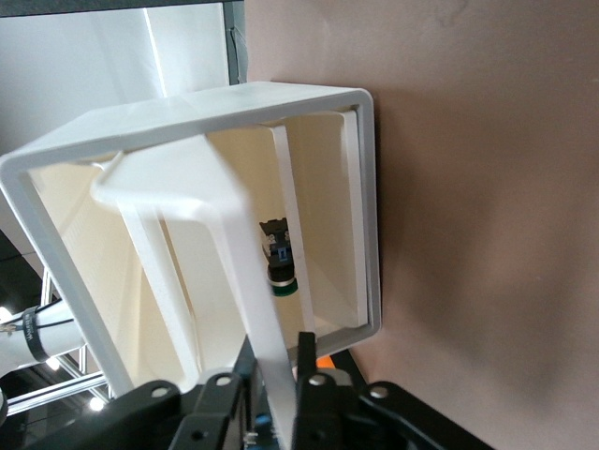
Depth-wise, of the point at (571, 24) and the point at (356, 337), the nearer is the point at (571, 24).
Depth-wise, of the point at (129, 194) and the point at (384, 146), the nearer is the point at (129, 194).
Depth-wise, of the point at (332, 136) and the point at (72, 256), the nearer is the point at (72, 256).
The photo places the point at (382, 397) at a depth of 11 centimeters.
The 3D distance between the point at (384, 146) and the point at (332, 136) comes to 5 centimeters.
